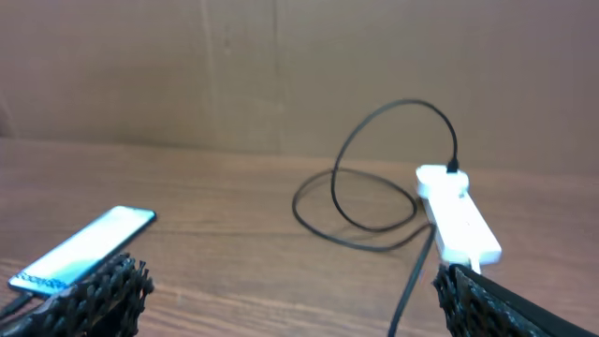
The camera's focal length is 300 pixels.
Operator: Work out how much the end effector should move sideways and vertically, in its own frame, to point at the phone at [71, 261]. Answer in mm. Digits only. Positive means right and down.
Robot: (-267, 178)
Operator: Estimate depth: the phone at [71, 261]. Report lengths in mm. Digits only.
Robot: 355
